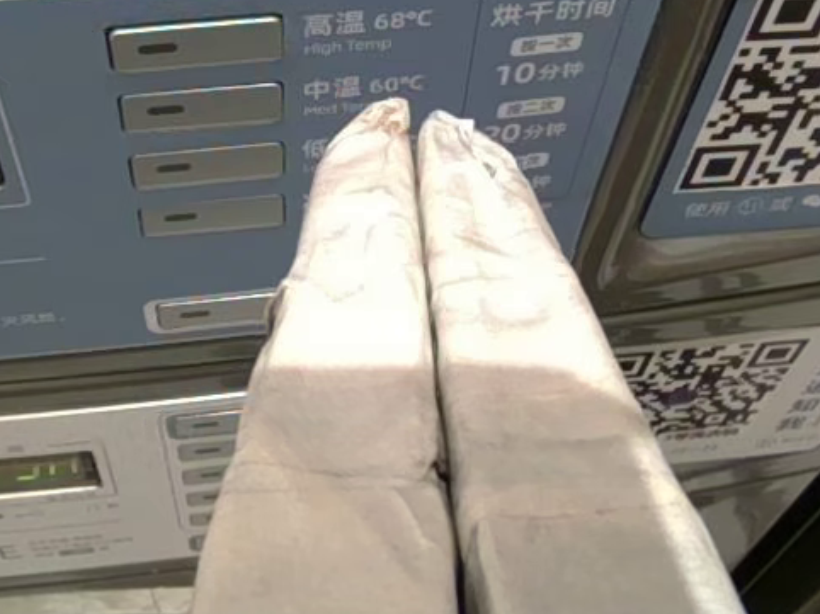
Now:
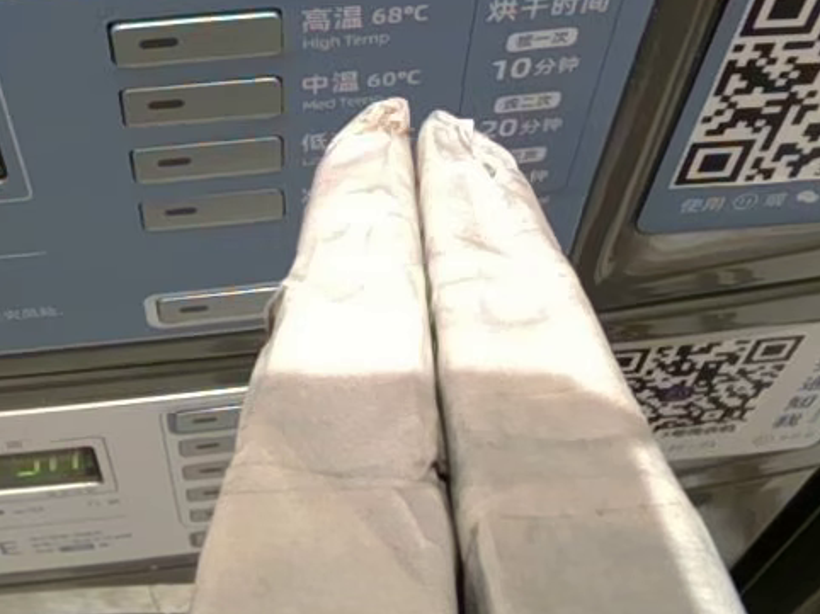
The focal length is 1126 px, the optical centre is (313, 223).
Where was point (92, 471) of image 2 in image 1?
[91, 476]
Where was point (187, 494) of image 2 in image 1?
[187, 498]
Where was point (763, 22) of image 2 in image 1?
[769, 27]
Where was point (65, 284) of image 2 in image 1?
[63, 290]
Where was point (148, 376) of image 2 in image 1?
[148, 381]
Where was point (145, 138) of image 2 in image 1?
[144, 144]
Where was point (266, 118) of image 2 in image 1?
[267, 123]
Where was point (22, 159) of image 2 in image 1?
[20, 164]
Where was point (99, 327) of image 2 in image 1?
[98, 332]
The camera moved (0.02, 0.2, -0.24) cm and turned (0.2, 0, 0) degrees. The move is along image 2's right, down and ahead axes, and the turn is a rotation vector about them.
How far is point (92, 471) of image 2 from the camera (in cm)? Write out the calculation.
In image 1: (91, 476)
Lens distortion: small
With the camera's turn undone = (91, 476) rotated by (-0.2, 0, 0) degrees = (91, 480)
Shift in y = 480 - 471 = 9 px, too small to triangulate
Estimated depth ≈ 31.0 cm
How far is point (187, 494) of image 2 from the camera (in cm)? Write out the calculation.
In image 1: (187, 498)
Lens distortion: small
With the camera's turn undone = (187, 498) rotated by (-0.2, 0, 0) degrees = (187, 502)
Shift in y = 502 - 494 = 8 px, too small to triangulate
Estimated depth ≈ 33.0 cm
